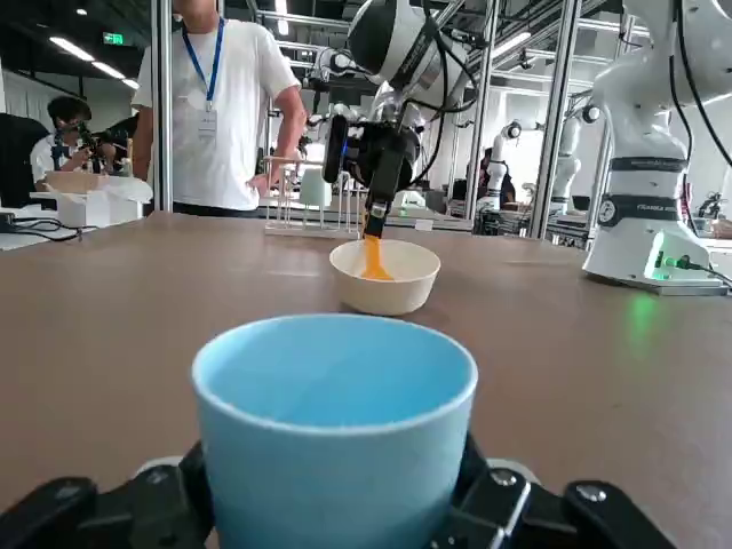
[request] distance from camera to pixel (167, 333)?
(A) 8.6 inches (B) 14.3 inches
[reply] (B)
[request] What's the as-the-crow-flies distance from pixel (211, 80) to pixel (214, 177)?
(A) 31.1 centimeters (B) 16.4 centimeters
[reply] (A)
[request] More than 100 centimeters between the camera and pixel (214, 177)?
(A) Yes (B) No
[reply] (A)
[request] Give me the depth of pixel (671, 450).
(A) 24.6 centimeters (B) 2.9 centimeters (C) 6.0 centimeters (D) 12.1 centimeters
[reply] (A)
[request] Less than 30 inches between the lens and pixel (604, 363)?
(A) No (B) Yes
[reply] (B)
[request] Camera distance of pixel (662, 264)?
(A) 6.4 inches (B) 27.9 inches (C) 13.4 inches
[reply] (B)
